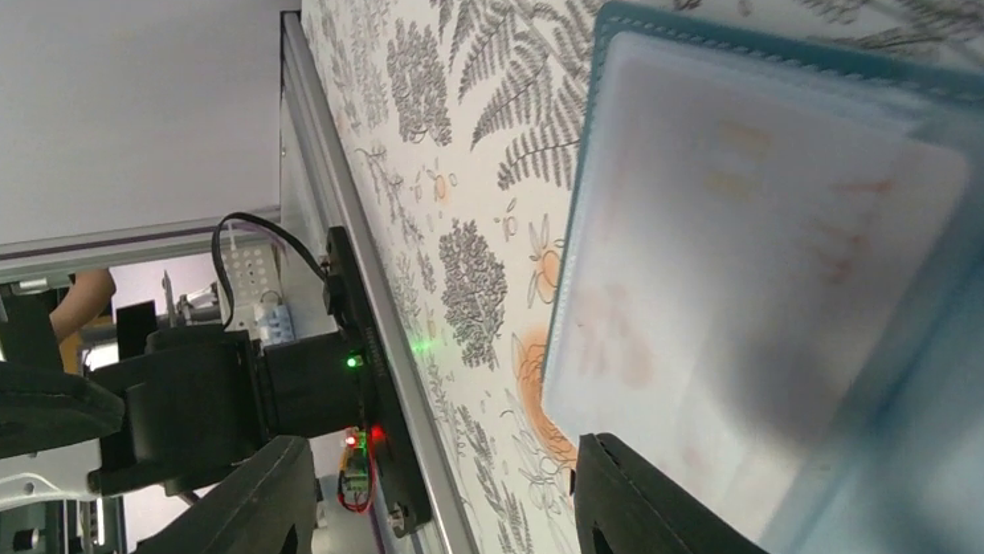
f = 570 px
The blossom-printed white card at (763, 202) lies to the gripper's right.
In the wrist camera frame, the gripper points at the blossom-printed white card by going up.
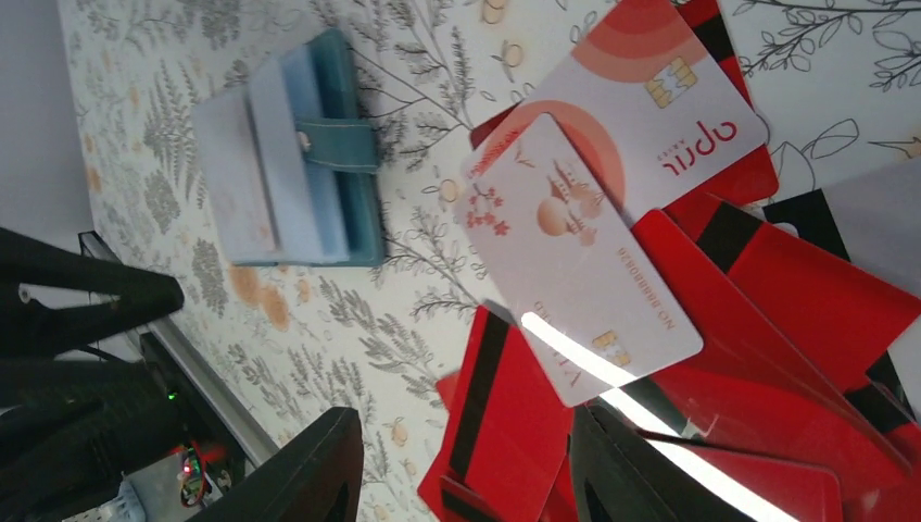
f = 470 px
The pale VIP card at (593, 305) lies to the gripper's right.
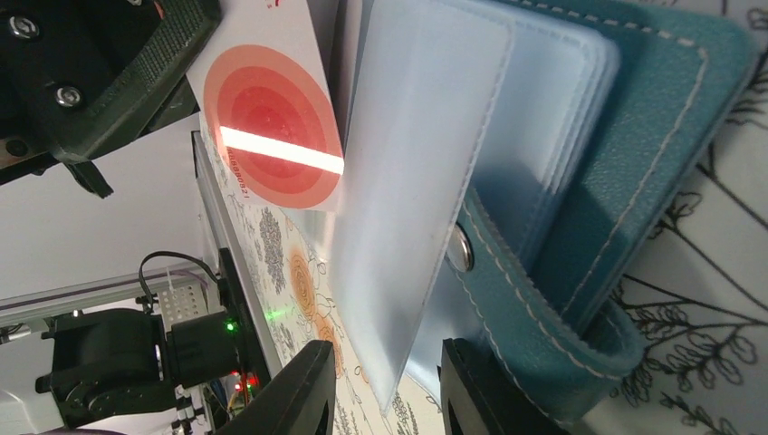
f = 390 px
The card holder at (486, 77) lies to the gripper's right.
